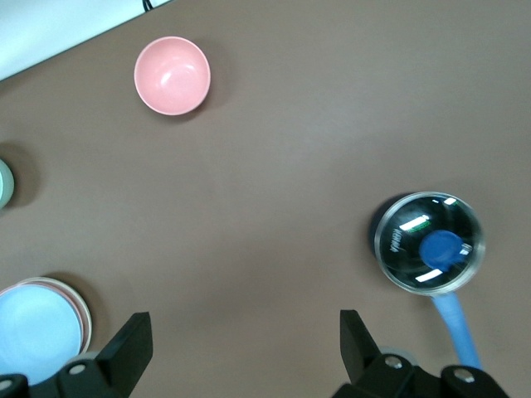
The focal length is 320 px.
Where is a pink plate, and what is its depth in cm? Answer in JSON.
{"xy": [172, 70], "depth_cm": 60.5}
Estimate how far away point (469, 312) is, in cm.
60.6
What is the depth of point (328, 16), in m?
0.579
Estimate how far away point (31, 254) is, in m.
0.660
